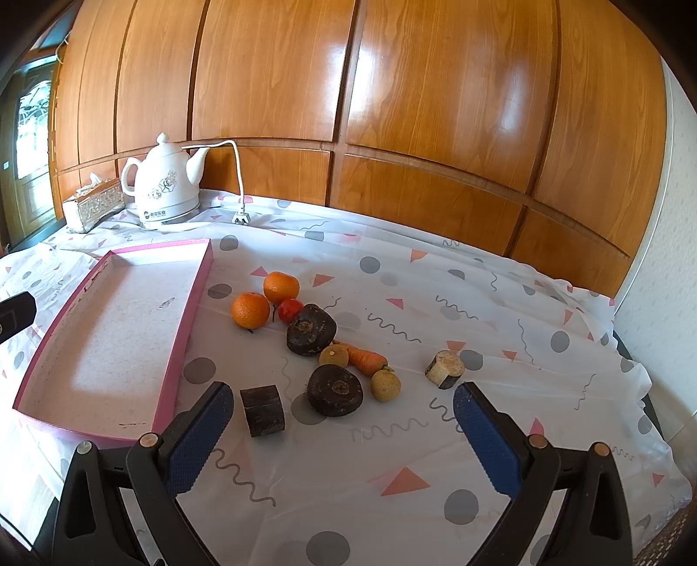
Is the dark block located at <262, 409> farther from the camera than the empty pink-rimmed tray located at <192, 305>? no
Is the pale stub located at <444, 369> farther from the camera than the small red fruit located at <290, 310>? no
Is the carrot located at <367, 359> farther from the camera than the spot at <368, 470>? yes
